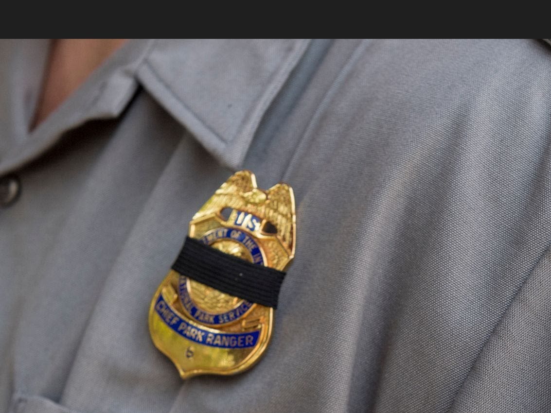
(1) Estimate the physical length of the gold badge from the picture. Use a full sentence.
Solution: The physical length of the gold badge comes to roughly 6.9 cm.
